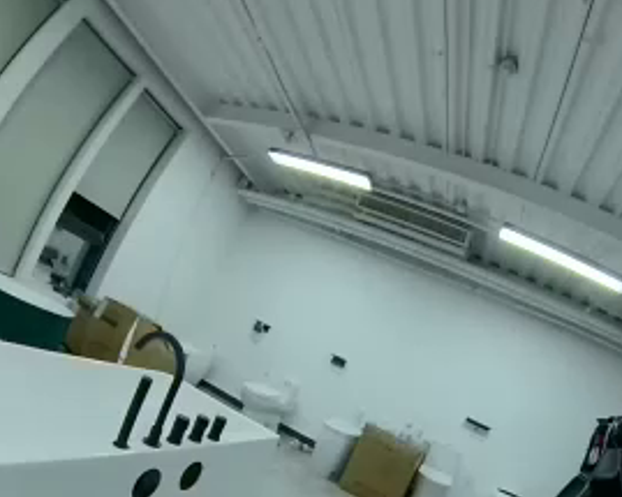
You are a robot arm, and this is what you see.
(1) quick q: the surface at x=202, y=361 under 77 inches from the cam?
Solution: No.
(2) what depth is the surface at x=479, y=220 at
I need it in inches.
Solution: About 121.5 inches.
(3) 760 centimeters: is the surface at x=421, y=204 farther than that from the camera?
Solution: No.
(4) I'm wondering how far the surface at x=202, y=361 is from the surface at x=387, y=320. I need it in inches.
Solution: About 88.9 inches.
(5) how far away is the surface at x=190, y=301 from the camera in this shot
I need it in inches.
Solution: About 191.6 inches.
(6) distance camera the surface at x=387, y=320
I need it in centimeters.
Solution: About 391.3 centimeters.
